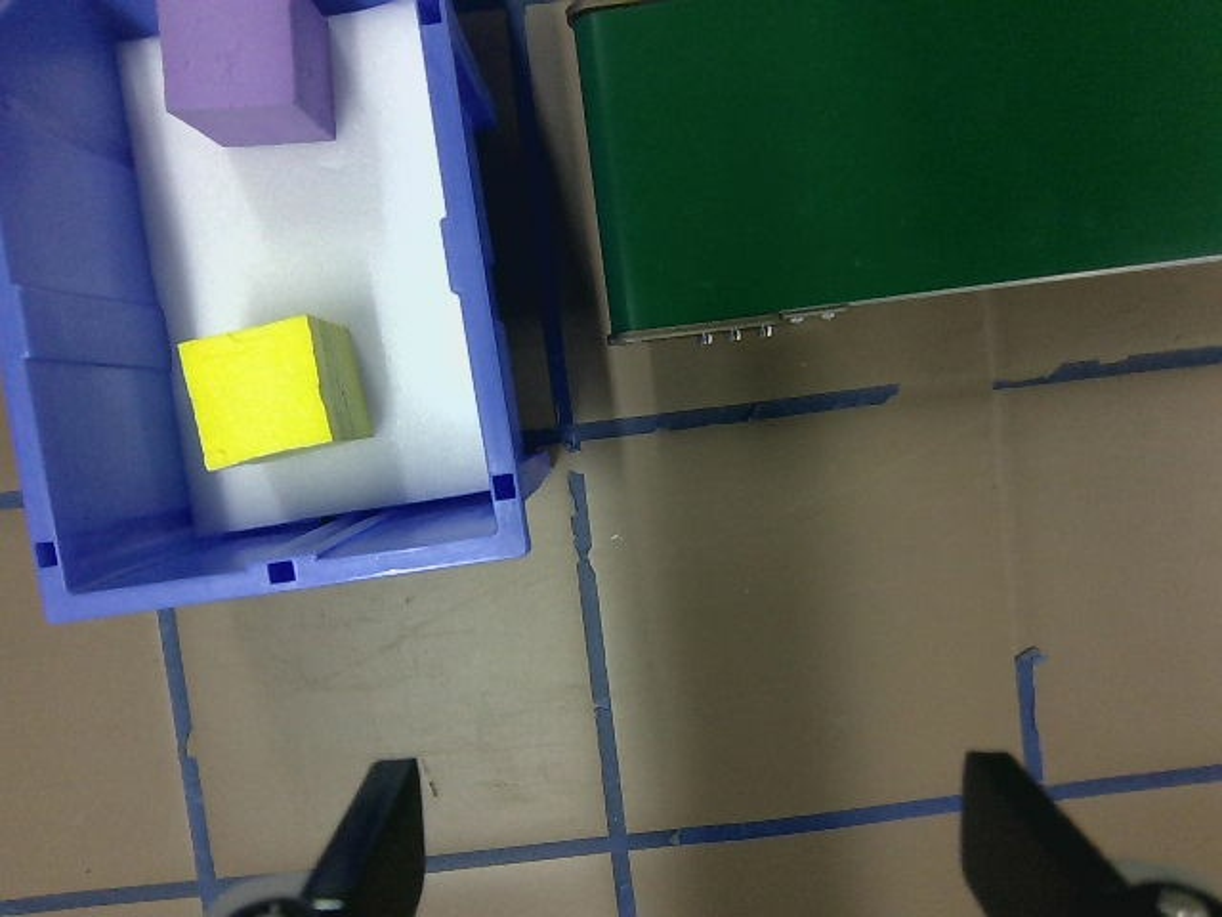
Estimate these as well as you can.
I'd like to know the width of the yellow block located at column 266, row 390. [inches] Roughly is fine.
3
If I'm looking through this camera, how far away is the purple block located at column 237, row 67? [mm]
398
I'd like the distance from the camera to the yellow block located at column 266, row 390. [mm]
400
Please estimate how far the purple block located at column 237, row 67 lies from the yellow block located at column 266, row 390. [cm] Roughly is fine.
15
